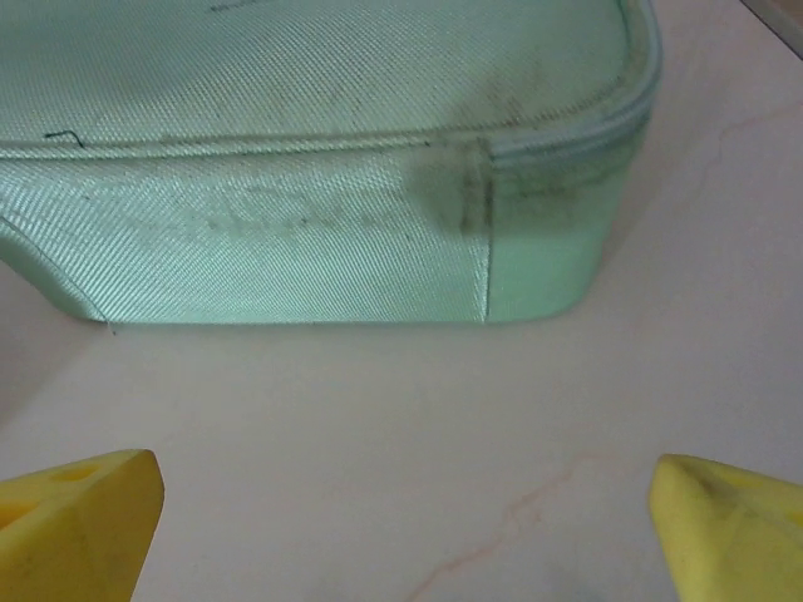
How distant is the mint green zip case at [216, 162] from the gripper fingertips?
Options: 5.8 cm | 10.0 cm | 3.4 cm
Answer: 10.0 cm
